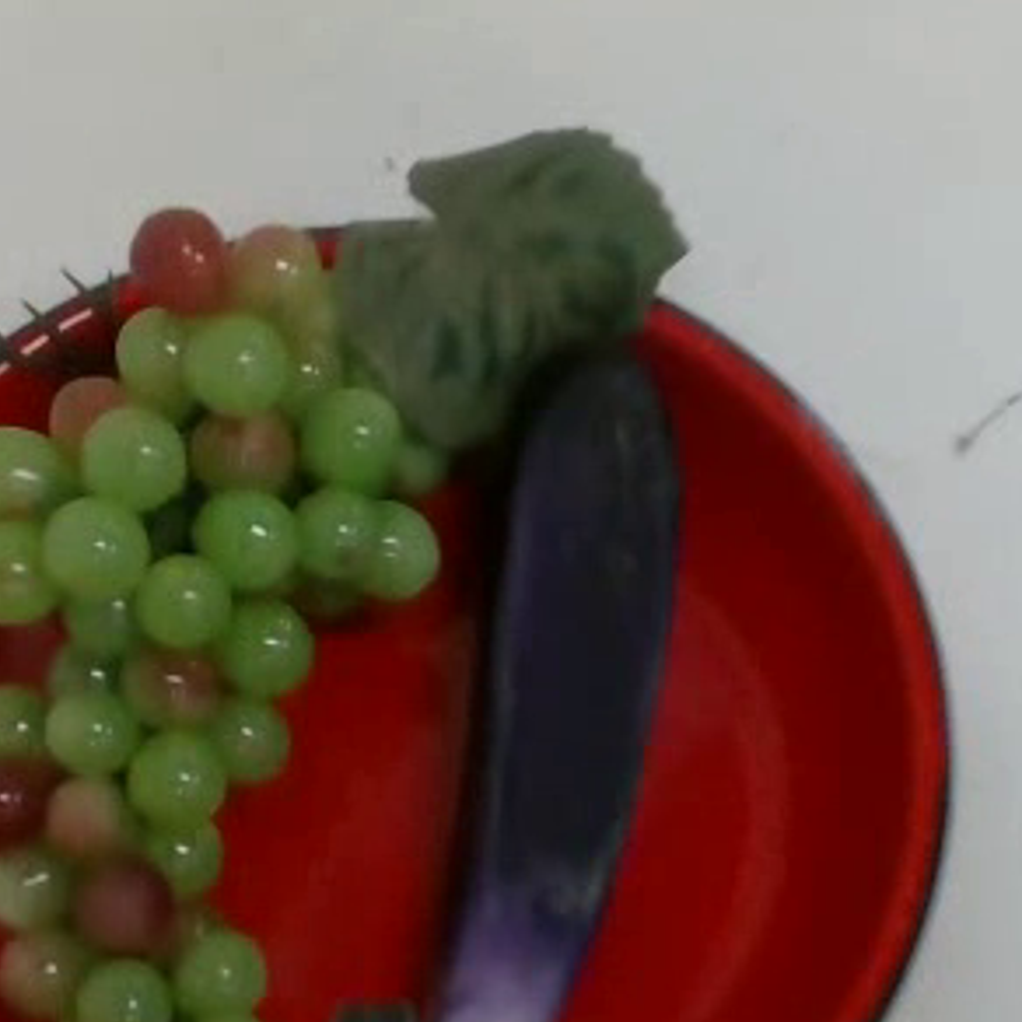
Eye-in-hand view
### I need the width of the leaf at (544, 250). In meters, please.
0.052 m

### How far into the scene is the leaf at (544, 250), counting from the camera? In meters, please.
0.453 m

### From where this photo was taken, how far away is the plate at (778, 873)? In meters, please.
0.461 m

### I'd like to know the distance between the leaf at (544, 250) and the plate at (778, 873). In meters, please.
0.143 m

